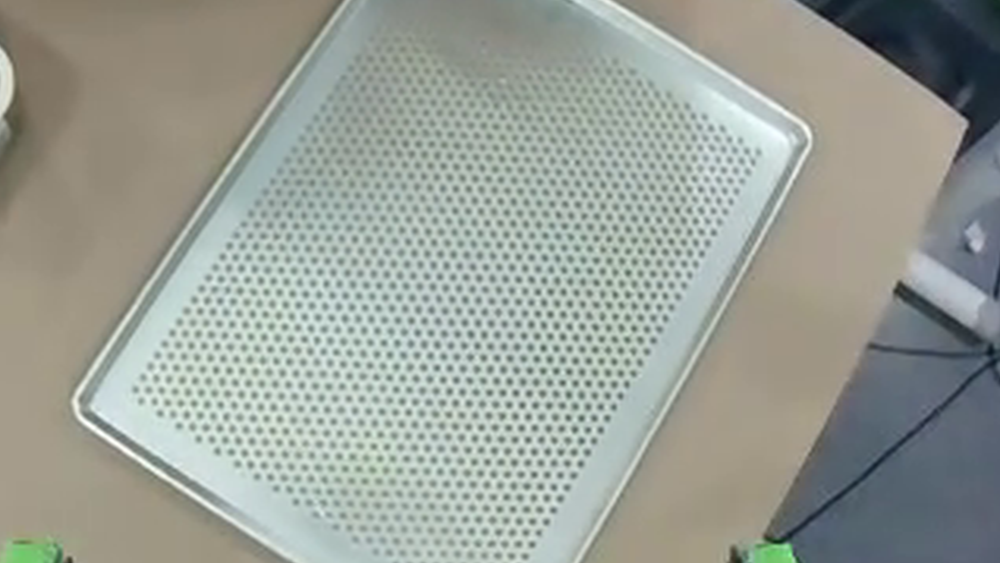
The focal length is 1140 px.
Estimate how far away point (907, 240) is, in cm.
71.2
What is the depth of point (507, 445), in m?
0.675
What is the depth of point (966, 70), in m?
1.308
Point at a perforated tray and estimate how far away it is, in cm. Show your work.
Location: (448, 290)
Opposite edges: (281, 554), (622, 7)
Apparent size = sqrt((622 - 281)^2 + (554 - 7)^2) = 645 px
Physical size: about 40.9 cm
Depth = focal length * physical size / apparent size = 1140 * 40.9 / 645 = 72.3 cm
